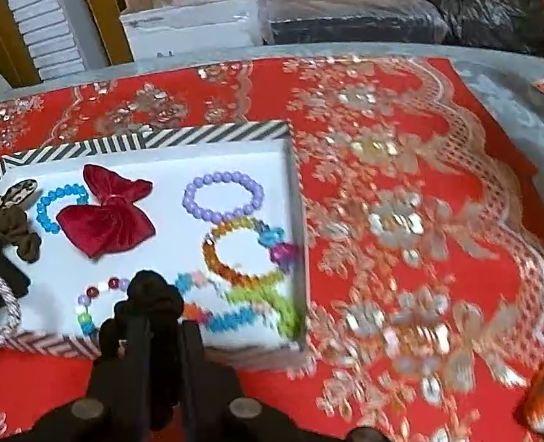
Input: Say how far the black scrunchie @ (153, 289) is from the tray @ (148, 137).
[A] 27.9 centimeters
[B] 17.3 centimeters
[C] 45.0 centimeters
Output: [A] 27.9 centimeters
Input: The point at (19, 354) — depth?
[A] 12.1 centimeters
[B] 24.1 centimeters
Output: [B] 24.1 centimeters
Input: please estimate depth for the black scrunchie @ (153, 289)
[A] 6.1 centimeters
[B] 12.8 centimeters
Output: [B] 12.8 centimeters
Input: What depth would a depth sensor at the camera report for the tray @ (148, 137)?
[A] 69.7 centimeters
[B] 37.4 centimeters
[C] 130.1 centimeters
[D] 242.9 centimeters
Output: [B] 37.4 centimeters
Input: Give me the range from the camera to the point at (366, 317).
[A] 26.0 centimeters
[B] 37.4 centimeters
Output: [A] 26.0 centimeters
